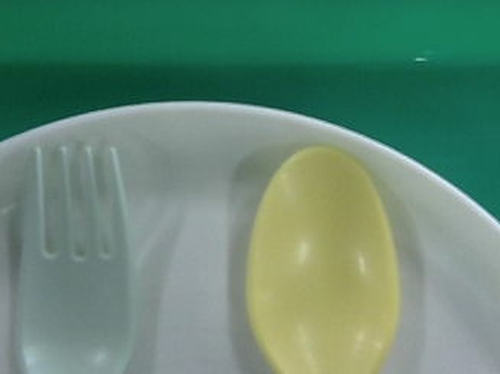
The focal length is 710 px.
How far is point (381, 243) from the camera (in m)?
0.154
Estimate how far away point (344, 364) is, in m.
0.150
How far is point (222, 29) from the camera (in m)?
0.162
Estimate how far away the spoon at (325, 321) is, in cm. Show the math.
Physical size: about 3.1 cm
Endpoints: (250, 321), (396, 321)
Size in pixels = 396 - 250 = 146 px
Depth = focal length * physical size / size in pixels = 710 * 3.1 / 146 = 15.1 cm
